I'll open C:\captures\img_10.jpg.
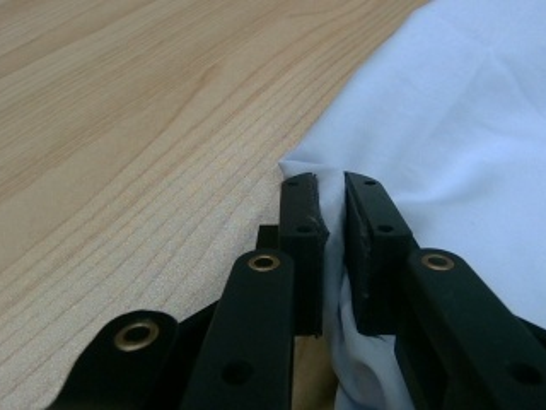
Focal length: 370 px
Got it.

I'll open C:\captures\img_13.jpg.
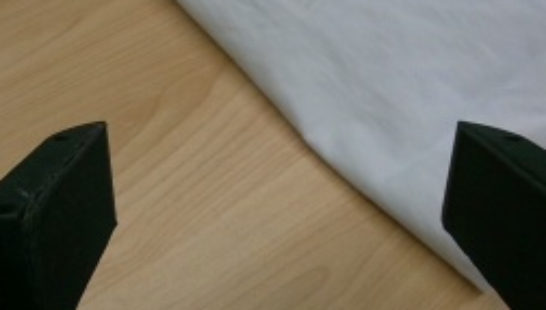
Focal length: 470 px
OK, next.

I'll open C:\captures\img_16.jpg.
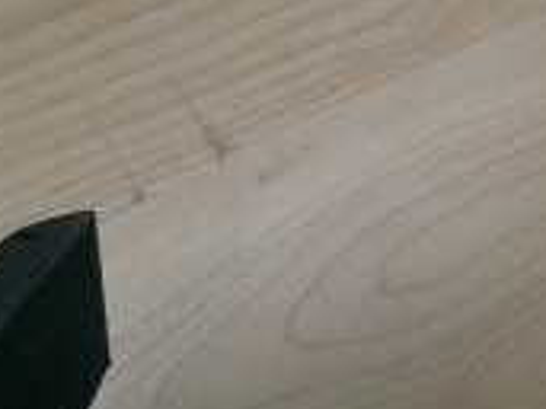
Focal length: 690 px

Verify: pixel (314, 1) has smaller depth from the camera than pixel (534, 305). No.
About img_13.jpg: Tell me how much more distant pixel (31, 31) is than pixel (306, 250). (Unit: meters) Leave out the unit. 0.095
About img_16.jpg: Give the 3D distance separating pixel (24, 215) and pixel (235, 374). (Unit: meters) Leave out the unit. 0.060
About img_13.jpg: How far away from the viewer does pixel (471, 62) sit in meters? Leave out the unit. 0.253
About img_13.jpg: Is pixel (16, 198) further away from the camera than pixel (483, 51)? No.
